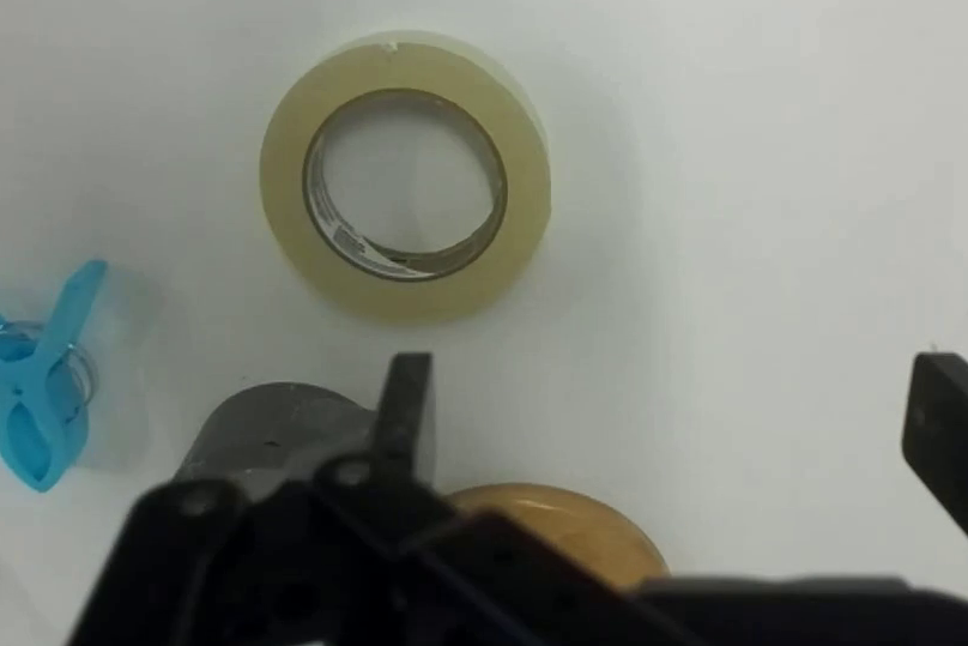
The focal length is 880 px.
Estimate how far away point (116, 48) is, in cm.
34.6
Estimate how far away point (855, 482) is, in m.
0.414
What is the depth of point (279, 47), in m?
0.343
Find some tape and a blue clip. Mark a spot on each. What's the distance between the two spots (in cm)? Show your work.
Tape: pixel (389, 283), depth ≈ 36.5 cm
Blue clip: pixel (38, 415), depth ≈ 40.3 cm
Gap across the image ≈ 17.6 cm
Depth gap = 40.3 - 36.5 = 3.8 cm
Distance = √(gap across the image² + depth gap²) = √(17.6² + 3.8²) = 18.0 cm
